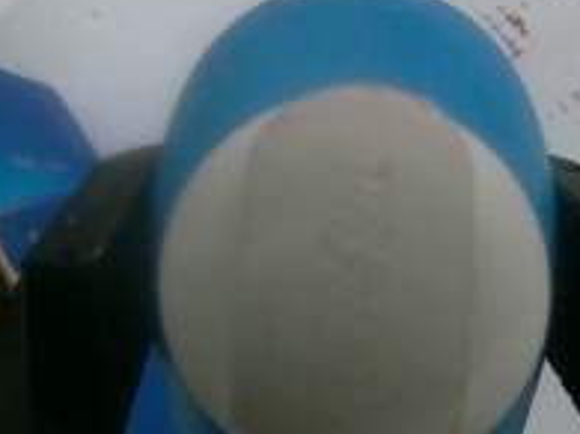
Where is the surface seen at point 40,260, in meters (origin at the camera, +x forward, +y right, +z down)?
(0.073, -0.029, 0.005)

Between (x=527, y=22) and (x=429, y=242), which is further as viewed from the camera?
(x=527, y=22)

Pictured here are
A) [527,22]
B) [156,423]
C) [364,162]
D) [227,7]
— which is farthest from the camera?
[227,7]

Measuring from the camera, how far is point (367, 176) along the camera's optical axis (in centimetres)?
6.9

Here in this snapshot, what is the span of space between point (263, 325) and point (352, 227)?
1.5 centimetres

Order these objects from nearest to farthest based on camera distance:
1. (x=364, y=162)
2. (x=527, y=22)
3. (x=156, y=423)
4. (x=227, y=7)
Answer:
(x=364, y=162) → (x=156, y=423) → (x=527, y=22) → (x=227, y=7)

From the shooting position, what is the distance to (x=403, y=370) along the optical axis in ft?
0.237

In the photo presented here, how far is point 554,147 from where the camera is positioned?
37.5cm

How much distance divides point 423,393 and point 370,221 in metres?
0.020

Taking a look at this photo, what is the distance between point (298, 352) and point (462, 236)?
0.072 ft

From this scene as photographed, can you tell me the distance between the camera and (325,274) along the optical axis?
0.071m

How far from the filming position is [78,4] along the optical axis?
1.365 feet

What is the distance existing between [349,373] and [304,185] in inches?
0.84

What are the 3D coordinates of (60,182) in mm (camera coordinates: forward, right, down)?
(337, -121, -18)

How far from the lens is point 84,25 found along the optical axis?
0.416m

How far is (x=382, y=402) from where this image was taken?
2.88 inches

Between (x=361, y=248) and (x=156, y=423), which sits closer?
(x=361, y=248)

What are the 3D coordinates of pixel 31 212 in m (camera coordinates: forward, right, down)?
(0.291, -0.118, -0.002)

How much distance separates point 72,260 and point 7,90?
318 millimetres

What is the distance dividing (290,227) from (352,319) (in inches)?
0.48

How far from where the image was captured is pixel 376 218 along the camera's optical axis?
0.069 meters

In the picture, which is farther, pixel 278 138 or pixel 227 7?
pixel 227 7

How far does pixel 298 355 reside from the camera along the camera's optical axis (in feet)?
0.238
